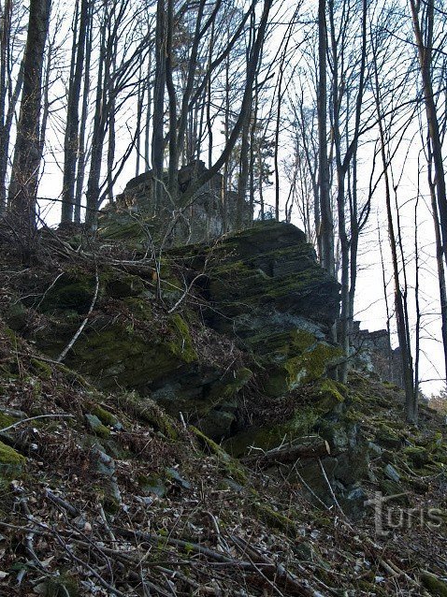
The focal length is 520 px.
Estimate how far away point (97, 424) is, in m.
4.42
